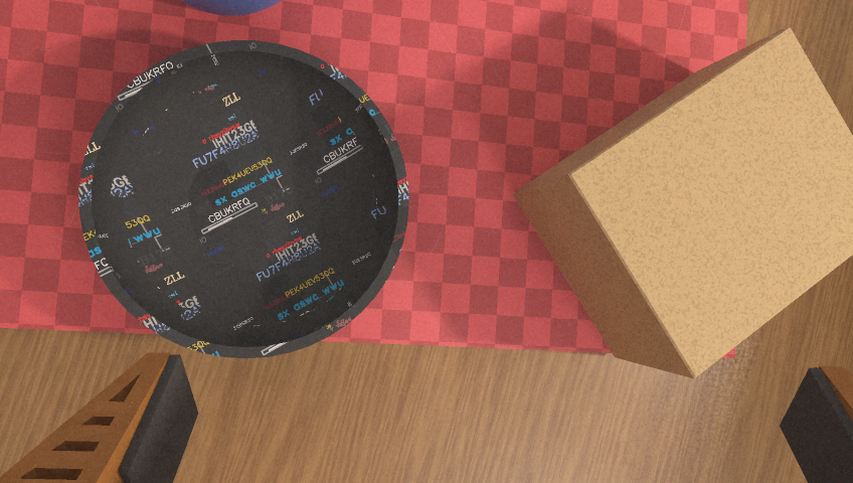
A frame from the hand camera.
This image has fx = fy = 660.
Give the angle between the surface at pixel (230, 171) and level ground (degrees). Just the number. 0
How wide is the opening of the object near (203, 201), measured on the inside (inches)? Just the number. 4.9
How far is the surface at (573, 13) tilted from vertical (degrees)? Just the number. 90
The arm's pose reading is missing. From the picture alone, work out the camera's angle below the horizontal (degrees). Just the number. 78
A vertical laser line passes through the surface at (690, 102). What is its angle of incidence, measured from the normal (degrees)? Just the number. 1
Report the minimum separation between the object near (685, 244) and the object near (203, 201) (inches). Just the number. 2.4
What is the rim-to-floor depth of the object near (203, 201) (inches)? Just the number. 1.3
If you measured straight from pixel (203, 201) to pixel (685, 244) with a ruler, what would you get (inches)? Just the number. 8.4
